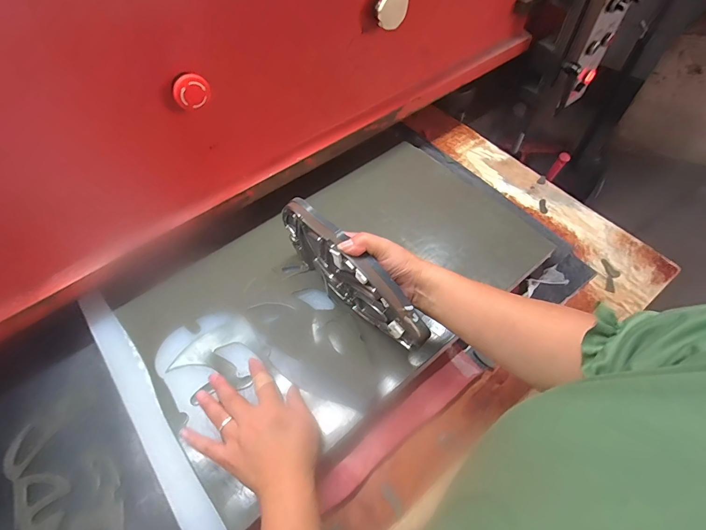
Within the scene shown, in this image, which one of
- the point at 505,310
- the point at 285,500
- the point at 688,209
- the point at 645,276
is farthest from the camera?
the point at 688,209

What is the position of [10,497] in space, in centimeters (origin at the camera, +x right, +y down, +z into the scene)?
(-39.4, 26.7, 41.4)

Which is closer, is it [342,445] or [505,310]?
[505,310]

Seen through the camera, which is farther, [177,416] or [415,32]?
[415,32]

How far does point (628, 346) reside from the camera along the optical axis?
28.6 cm

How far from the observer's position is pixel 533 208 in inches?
25.36

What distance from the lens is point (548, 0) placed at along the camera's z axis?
724 millimetres

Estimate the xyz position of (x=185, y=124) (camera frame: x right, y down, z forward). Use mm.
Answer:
(-257, -216, 556)

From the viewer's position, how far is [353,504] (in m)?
0.398

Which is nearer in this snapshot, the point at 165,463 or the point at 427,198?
the point at 165,463

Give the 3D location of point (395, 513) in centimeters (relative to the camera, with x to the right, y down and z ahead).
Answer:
(4.7, 27.4, 39.9)

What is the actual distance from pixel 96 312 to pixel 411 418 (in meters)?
0.453

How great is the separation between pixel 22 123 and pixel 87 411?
39.2 centimetres

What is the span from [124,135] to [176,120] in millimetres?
82

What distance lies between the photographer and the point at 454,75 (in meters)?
0.683

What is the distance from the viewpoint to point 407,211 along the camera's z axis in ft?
1.942

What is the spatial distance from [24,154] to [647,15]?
5.927 feet

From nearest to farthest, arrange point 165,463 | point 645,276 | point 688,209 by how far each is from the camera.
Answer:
point 165,463, point 645,276, point 688,209

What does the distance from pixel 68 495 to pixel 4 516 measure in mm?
65

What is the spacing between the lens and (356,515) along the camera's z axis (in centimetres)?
39.2

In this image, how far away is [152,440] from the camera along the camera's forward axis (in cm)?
41.6

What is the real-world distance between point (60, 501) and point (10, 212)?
0.400 meters

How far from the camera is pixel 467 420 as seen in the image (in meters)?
0.445
